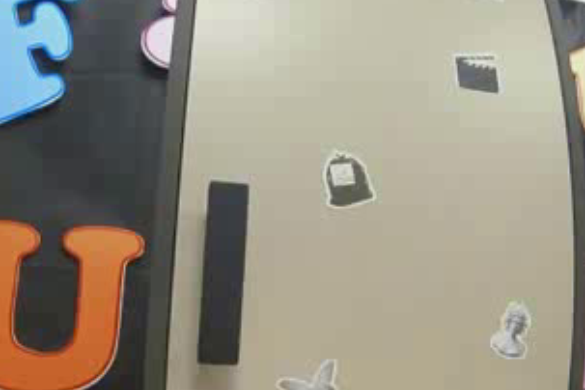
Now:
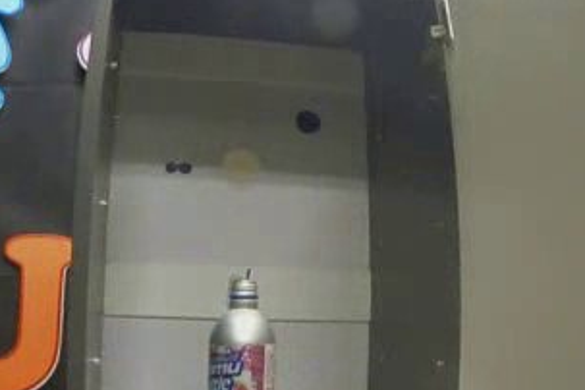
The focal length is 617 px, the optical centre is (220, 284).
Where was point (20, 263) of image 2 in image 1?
[79, 255]
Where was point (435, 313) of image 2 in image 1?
hidden
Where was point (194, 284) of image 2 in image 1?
hidden
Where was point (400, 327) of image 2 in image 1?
hidden
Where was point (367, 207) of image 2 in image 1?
hidden
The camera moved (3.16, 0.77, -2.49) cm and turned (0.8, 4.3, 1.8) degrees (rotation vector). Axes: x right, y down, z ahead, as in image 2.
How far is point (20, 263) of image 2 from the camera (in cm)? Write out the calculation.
Match in image 1: (79, 255)
Lens distortion: too large to triangulate
Depth by eye ≈ 91.9 cm
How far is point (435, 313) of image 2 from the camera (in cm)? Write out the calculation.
Match in image 1: hidden, so can't triangulate
Depth by eye ≈ 60.1 cm
